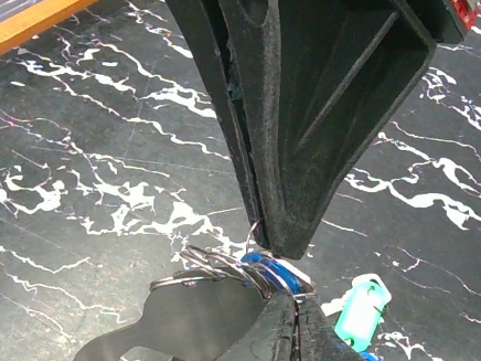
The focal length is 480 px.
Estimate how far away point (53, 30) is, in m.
0.393
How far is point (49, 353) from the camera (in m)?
0.249
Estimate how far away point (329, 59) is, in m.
0.135
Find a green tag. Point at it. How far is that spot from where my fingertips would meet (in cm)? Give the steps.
Where the fingertips would meet: at (295, 303), depth ≈ 14.9 cm
Green tag: at (369, 296), depth ≈ 29.3 cm
Ahead = object depth - fingertip depth = 29.3 - 14.9 = 14.4 cm
Right of the fingertips ≈ 4.2 cm
Down from the fingertips ≈ 1.3 cm
Total distance = √(ahead² + right² + down²) = √(14.4² + 4.2² + 1.3²) = 15.1 cm
